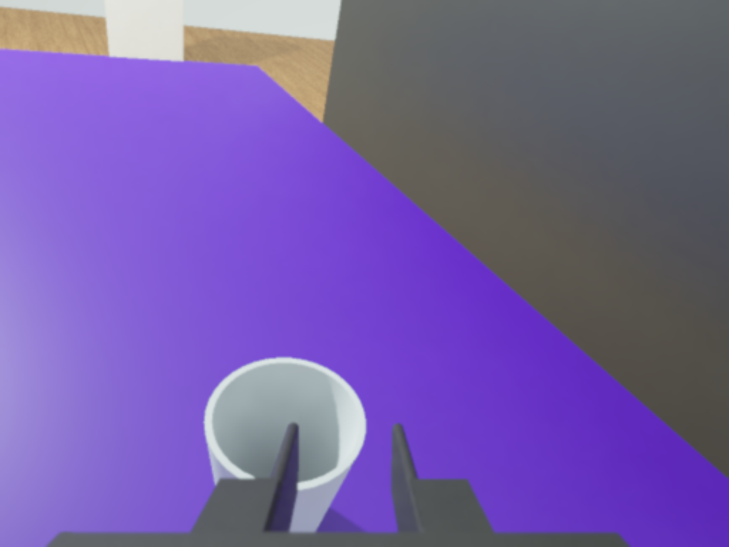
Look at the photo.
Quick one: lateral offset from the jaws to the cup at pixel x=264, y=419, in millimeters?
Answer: Close to 46 mm to the left.
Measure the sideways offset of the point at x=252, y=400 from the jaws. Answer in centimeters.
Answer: Should be 5.0 cm to the left.
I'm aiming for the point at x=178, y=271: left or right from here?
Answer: Should be left.
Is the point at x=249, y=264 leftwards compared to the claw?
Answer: yes
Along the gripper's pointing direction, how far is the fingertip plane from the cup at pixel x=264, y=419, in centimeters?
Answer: 12.0 cm from the fingertips.
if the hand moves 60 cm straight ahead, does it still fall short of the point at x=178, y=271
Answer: no
